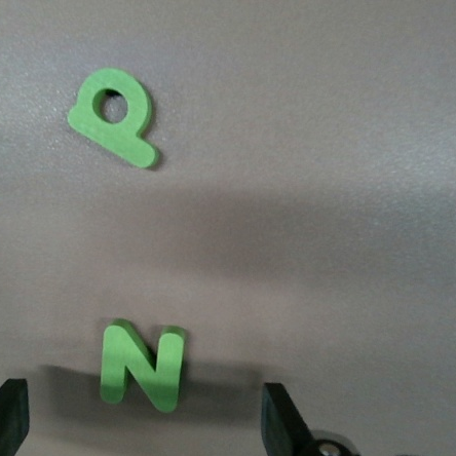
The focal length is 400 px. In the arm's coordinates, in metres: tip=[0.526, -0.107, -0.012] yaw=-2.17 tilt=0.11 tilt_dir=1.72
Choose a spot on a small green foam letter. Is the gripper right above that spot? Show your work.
Small green foam letter: pixel (127, 354)
Going straight down, the gripper lands at: (145, 401)
Offset right in the image: about -0.004 m
Offset up in the image: about 0.027 m
Image right, in the arm's axes = (cos(yaw), sin(yaw)) = (cos(-2.17), sin(-2.17)) = (-0.564, -0.826)
Image up, in the arm's axes = (-sin(yaw), cos(yaw)) = (0.826, -0.564)
Move = offset right * image right + offset up * image up = -0.004 * (-0.564, -0.826) + 0.027 * (0.826, -0.564) = (0.025, -0.012) m
New position = tip + move = (0.526, -0.107) + (0.025, -0.012) = (0.551, -0.119) m
Distance to move = sqrt(0.025^2 + (-0.012)^2) = 0.028 m
Lined up (within 0.02 m)? 0.028 >= 0.02, so no
